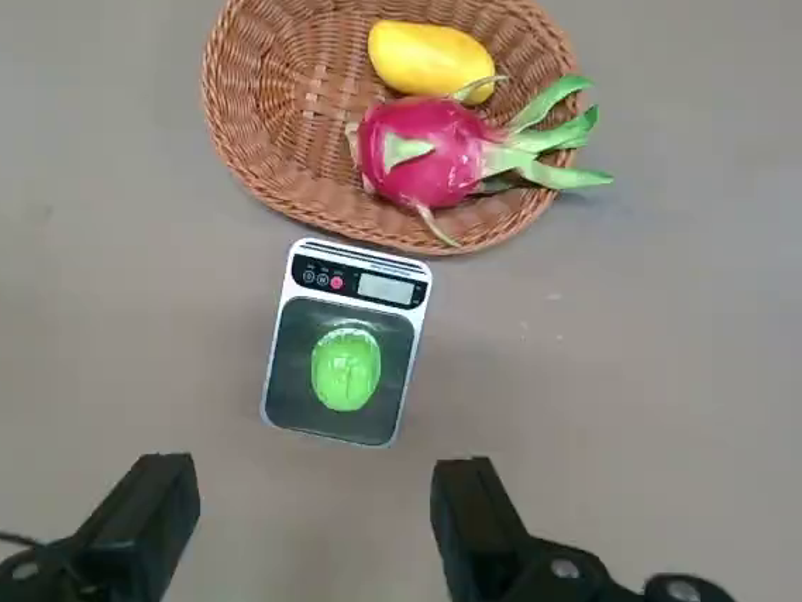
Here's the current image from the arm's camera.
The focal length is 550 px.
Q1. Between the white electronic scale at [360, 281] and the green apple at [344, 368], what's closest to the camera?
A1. That's the green apple.

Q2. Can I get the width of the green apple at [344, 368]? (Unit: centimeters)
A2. About 6.2 centimeters across.

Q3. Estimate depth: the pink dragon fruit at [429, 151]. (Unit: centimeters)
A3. 43.3 centimeters or so.

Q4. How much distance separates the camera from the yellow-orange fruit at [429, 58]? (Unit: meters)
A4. It's 0.476 meters away.

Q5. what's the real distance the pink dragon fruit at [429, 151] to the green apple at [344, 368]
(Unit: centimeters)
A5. The distance is about 19.8 centimeters.

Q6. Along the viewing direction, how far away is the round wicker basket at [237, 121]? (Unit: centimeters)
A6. Approximately 52.0 centimeters.

